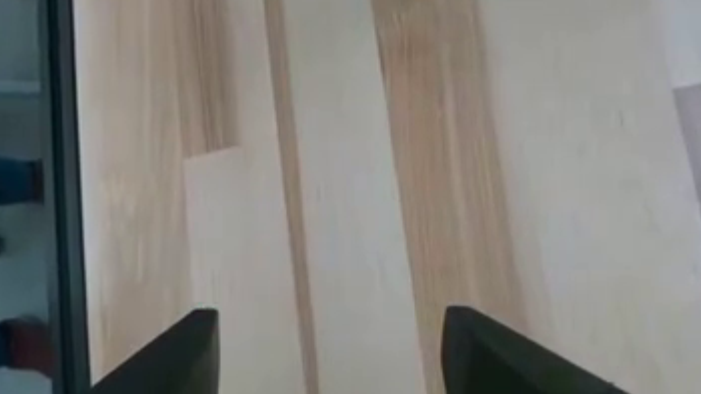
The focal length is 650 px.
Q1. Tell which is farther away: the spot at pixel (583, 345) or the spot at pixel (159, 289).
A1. the spot at pixel (159, 289)

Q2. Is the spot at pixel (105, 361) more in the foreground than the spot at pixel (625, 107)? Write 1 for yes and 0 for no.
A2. 0

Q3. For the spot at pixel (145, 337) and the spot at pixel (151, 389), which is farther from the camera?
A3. the spot at pixel (145, 337)

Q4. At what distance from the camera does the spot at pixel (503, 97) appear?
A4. approx. 23.3 centimeters

